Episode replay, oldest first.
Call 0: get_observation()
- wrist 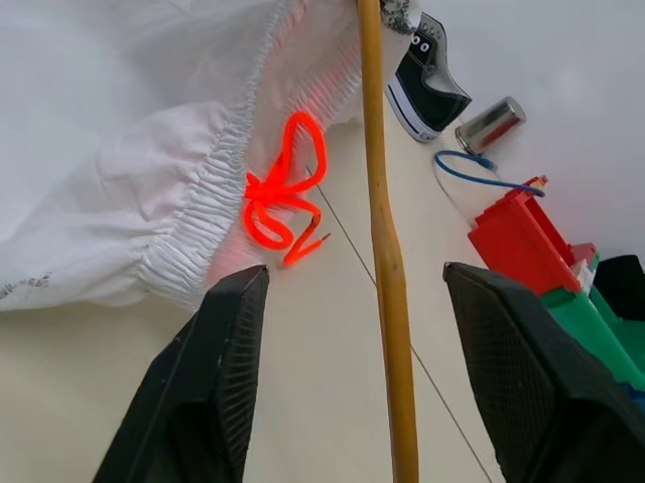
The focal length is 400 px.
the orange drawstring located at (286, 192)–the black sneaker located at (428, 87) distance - 405 millimetres
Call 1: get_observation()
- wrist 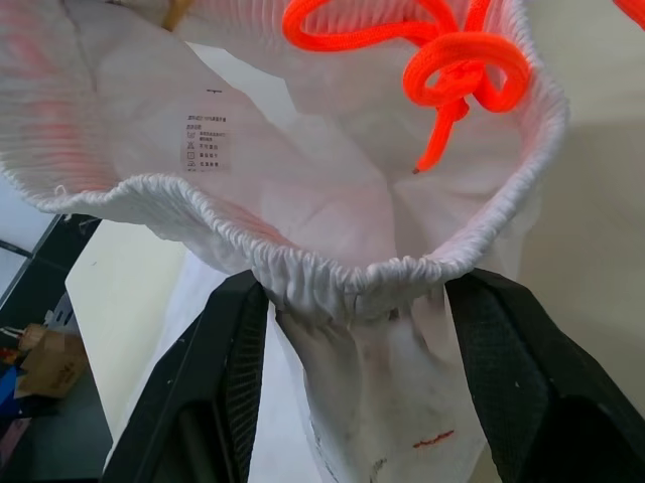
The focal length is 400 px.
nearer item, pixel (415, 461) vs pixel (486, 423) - pixel (486, 423)
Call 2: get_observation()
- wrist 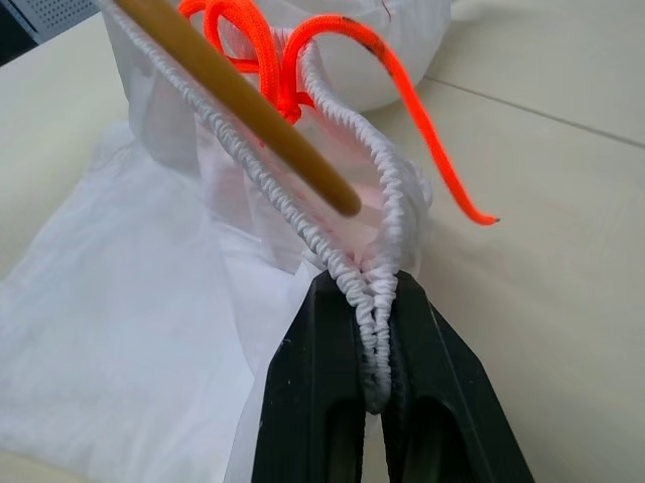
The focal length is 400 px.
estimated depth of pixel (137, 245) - 253 millimetres
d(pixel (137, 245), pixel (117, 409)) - 103 millimetres
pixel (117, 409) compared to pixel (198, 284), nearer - pixel (117, 409)
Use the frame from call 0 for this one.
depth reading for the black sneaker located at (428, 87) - 513 millimetres
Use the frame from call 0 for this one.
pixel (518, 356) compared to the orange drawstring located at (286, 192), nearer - pixel (518, 356)
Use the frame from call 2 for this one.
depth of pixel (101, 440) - 179 millimetres
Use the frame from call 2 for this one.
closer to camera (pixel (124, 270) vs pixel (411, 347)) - pixel (411, 347)
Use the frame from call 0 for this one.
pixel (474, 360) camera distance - 86 millimetres
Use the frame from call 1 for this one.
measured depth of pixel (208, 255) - 95 millimetres
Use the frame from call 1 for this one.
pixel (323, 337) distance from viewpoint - 86 millimetres
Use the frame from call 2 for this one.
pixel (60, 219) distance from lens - 290 millimetres
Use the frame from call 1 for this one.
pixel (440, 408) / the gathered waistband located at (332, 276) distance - 54 millimetres
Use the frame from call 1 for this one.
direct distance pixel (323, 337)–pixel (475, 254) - 36 millimetres
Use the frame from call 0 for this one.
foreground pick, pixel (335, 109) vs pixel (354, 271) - pixel (335, 109)
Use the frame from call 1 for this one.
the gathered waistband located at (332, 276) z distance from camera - 69 millimetres
